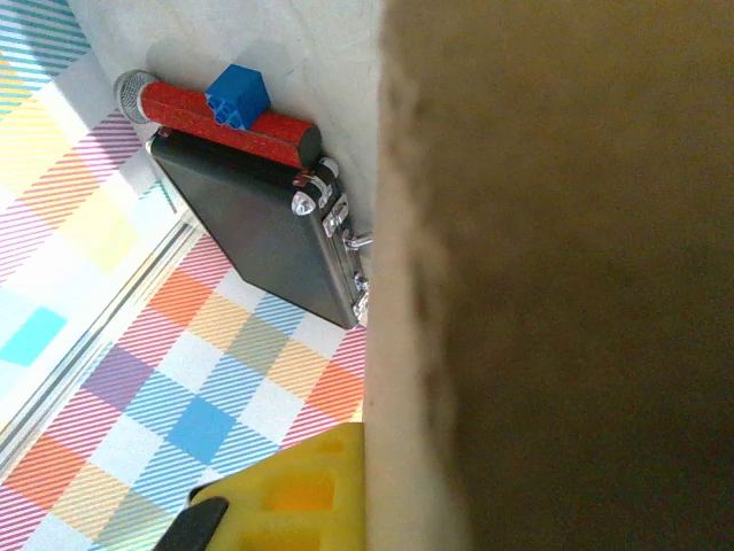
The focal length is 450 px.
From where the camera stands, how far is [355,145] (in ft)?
1.28

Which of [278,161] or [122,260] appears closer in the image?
[278,161]

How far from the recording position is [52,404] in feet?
2.42

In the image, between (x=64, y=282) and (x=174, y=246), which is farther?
(x=174, y=246)

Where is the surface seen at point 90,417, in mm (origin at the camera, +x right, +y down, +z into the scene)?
(-471, 242, 755)

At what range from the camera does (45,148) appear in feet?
1.65

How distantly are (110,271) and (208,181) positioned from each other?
421mm

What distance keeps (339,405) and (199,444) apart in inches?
9.83

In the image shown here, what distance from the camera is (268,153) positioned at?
39.8 centimetres

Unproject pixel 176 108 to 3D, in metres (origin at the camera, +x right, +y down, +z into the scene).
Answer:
(-0.178, -0.156, 0.417)

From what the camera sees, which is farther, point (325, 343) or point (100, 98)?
point (325, 343)

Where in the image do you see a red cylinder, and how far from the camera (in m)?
(253, 137), 0.391 m

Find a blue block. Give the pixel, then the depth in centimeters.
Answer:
(236, 95), 36.2 centimeters

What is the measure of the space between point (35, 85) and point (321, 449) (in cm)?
54.6

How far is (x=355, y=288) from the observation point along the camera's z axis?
57.1cm

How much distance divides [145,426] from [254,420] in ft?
0.60

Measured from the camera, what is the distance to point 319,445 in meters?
0.08

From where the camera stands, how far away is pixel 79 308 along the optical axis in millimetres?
723

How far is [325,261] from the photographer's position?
1.568 feet
